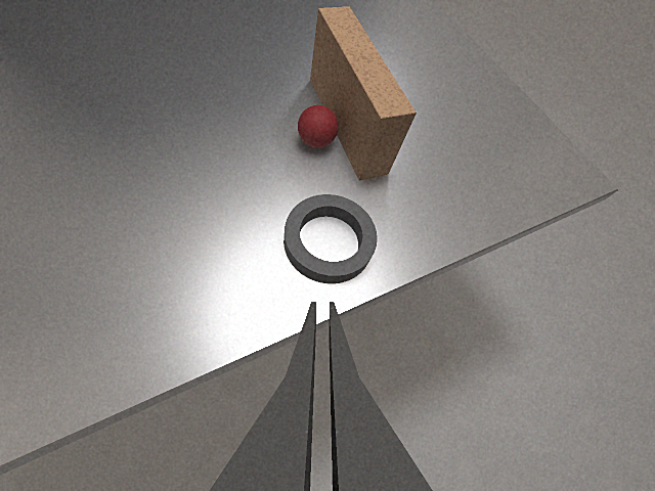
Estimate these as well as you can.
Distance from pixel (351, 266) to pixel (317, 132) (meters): 0.190
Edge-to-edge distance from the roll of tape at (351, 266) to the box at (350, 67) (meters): 0.054
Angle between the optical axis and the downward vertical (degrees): 29
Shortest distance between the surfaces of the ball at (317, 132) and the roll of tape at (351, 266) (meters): 0.083
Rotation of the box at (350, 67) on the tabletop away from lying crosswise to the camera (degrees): 70
